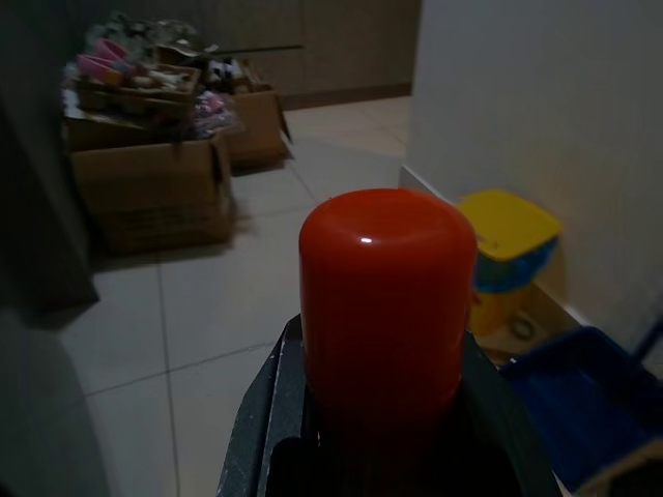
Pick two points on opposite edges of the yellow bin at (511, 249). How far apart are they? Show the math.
Real size ~ 28.7 cm
Endpoints: (507, 193), (517, 309)
Size in the image = sqrt((517 - 507)**2 + (309 - 193)**2) = 116 px
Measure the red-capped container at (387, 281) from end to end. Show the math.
Real size ~ 4.0 cm
Endpoints: (387, 189), (387, 436)
Size in the image = 436 - 189 = 247 px
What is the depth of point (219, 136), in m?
1.154
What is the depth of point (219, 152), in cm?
115.4
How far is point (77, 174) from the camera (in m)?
1.046
